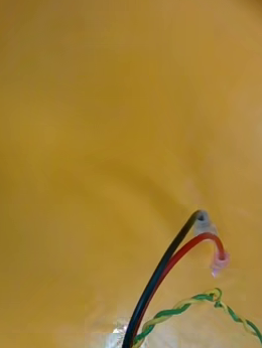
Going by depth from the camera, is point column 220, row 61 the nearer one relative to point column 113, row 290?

Yep

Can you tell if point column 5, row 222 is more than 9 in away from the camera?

Nope

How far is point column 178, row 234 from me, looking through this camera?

About 6 in

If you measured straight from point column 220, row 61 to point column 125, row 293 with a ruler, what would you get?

About 4 in

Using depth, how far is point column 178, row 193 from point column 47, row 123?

About 2 in

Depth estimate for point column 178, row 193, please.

About 6 in

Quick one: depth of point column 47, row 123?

About 6 in

